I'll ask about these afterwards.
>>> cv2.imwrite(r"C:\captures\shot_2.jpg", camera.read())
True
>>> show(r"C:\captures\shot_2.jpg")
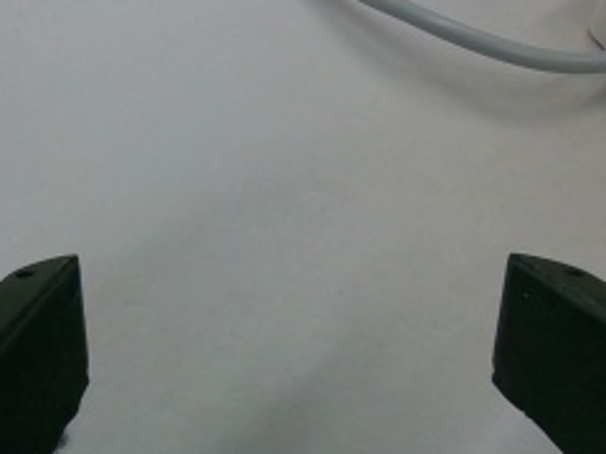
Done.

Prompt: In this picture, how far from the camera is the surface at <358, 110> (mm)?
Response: 216

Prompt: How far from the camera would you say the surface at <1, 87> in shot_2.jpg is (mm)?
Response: 227

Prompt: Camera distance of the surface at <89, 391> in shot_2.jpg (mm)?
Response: 157

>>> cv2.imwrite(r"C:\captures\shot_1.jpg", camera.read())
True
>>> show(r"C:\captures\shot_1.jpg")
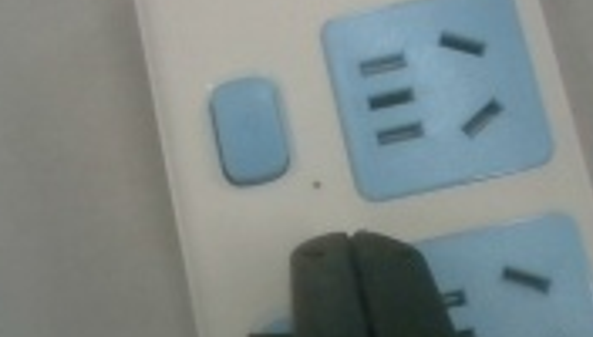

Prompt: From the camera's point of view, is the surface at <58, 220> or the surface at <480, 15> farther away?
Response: surface at <58, 220>

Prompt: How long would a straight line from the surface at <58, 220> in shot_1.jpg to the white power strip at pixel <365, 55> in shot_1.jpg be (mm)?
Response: 74

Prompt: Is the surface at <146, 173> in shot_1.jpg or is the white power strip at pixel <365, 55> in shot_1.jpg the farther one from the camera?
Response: surface at <146, 173> in shot_1.jpg

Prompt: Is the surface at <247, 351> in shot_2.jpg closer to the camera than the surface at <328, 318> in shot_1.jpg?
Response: No.

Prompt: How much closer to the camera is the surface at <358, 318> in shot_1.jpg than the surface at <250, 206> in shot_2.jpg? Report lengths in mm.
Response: 113

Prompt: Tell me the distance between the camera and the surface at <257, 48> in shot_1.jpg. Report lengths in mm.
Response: 130

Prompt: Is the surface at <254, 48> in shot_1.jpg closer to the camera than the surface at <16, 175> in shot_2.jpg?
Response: Yes.

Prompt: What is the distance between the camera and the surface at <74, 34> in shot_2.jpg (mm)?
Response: 245

